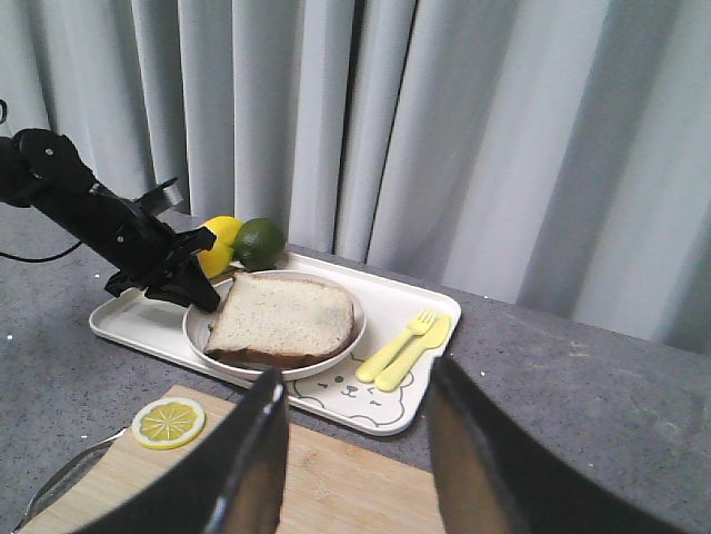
> A hand reaching in from which edge of the photo is more likely to knock the round white plate at 196,322, left or right?
a) left b) right
a
> One statement says the tray at 147,325 is right of the image centre; another says it is left. Which should be accepted, the first or the second?
a) the first b) the second
b
> If every pixel's x were replaced by width minus x, which side would the round white plate at 196,322 land on, right or left?
a) right b) left
a
